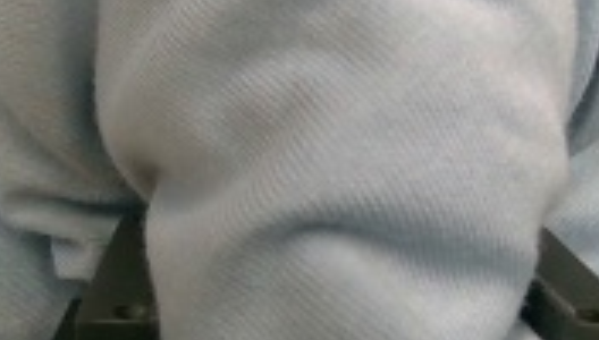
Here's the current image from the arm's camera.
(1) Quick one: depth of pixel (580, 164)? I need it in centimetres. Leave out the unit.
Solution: 10.0
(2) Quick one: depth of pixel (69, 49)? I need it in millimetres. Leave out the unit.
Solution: 76
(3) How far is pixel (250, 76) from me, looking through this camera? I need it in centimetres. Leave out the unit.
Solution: 6.3
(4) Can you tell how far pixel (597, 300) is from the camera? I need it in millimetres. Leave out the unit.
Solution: 77
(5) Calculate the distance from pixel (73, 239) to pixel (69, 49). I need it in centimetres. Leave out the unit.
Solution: 2.2
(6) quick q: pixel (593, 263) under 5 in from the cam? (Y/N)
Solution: Y.
